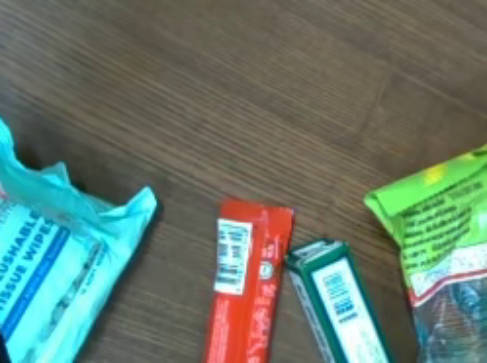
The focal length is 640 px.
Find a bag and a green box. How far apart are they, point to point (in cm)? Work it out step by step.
Bag: pixel (30, 260), depth ≈ 24.1 cm
Green box: pixel (329, 289), depth ≈ 27.8 cm
Difference across the image ≈ 11.6 cm
Depth difference = 27.8 − 24.1 = 3.7 cm
Total distance = √(difference across the image² + depth difference²) = √(11.6² + 3.7²) = 12.2 cm
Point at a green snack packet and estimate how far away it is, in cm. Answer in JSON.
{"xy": [486, 219], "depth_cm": 30.3}
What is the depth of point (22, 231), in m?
0.240
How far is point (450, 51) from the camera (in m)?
0.351
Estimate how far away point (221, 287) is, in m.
0.288
